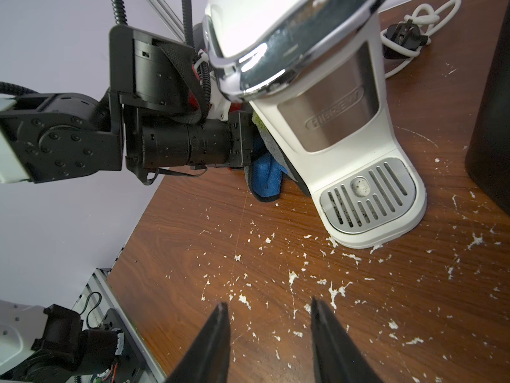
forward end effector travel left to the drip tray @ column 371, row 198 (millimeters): 152
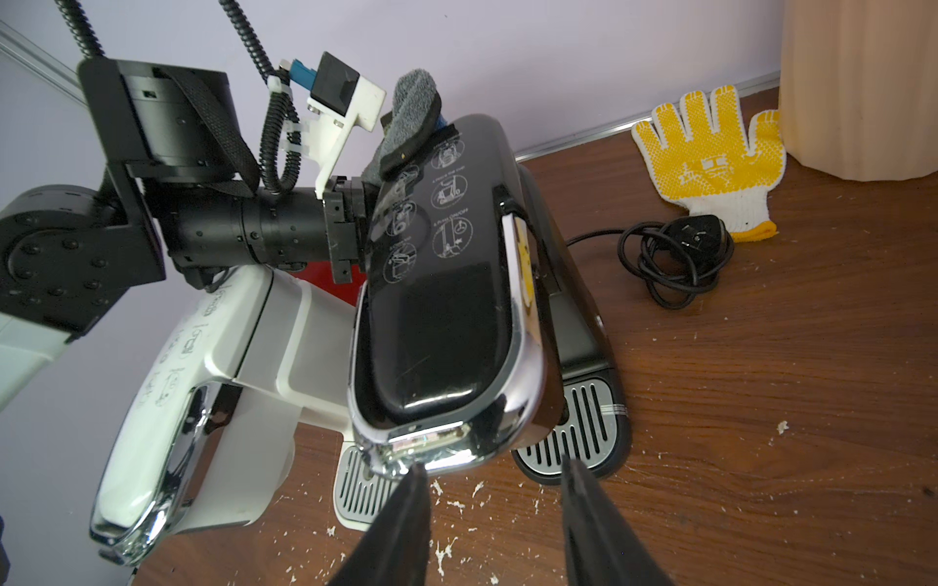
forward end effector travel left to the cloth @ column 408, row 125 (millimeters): 169
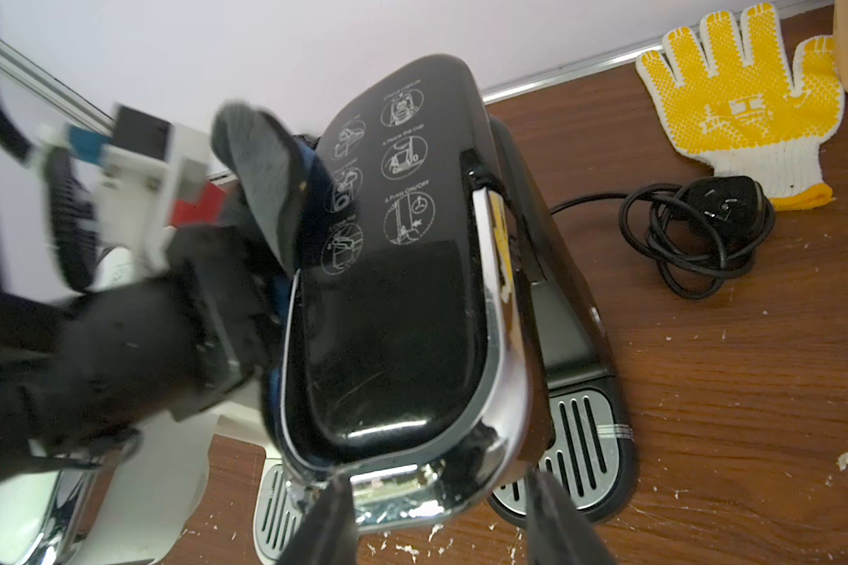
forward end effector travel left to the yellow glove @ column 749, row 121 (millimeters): 309
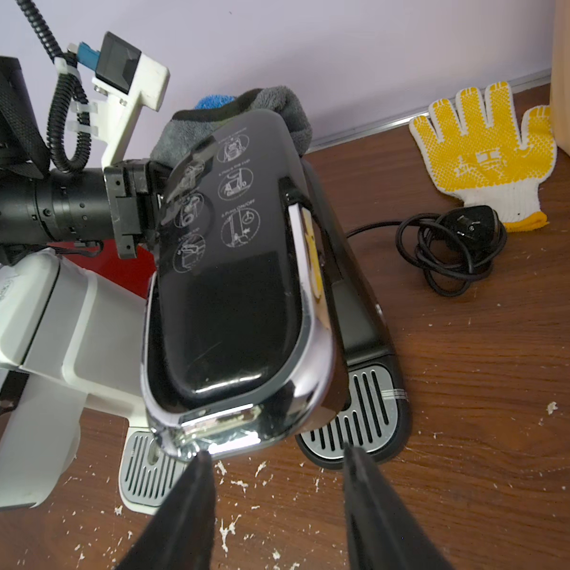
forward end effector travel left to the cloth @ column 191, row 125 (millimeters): 211
